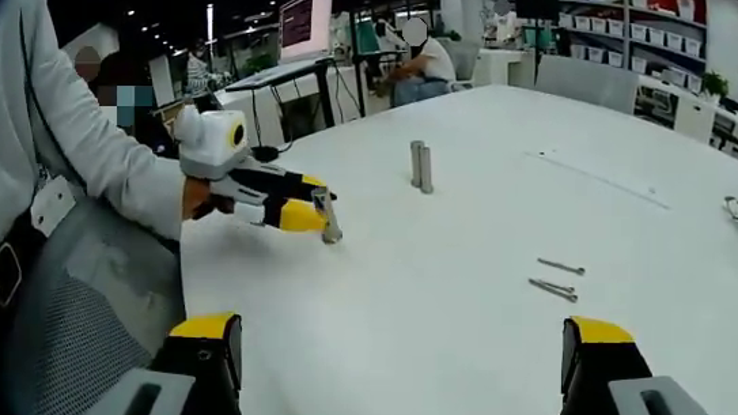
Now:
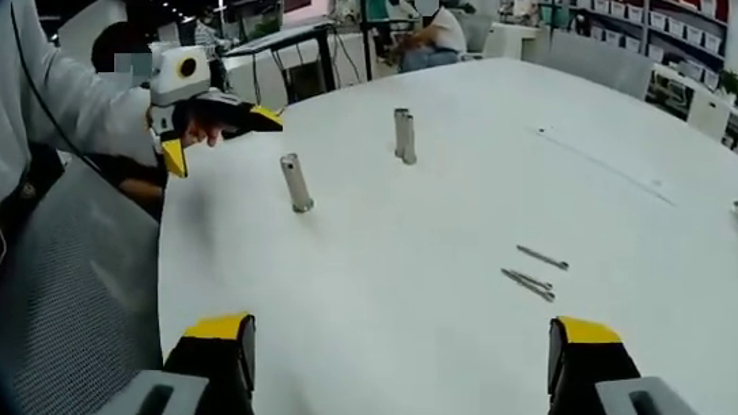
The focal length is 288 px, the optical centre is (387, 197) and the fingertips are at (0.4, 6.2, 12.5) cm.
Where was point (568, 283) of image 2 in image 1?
[587, 287]
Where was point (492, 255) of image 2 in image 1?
[512, 269]
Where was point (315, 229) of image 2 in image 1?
[349, 258]
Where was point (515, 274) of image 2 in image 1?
[540, 282]
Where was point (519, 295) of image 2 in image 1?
[544, 300]
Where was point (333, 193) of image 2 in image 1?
[359, 225]
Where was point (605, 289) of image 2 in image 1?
[616, 288]
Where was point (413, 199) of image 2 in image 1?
[437, 225]
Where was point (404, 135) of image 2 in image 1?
[420, 166]
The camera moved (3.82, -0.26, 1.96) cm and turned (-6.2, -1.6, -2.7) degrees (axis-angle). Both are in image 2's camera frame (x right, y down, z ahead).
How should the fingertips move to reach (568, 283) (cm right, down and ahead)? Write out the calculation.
Same point in image 1: (587, 287)
Lens distortion: too large to triangulate
Depth by eye ≈ 19.8 cm
Right of the camera ≈ 15.1 cm
Down from the camera ≈ 7.2 cm
Offset = (right, down, depth) − fingertips = (15.1, 7.2, 19.8) − (0.4, 6.2, 12.5) = (14.7, 1.0, 7.3) cm
Between the fingers? no
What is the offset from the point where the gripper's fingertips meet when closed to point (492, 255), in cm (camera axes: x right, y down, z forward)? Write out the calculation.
Same point in image 1: (512, 269)
Lens distortion: too large to triangulate
Depth by eye ≈ 23.6 cm
Right of the camera ≈ 9.2 cm
Down from the camera ≈ 5.0 cm
Offset = (right, down, depth) − fingertips = (9.2, 5.0, 23.6) − (0.4, 6.2, 12.5) = (8.8, -1.2, 11.1) cm
Between the fingers? no
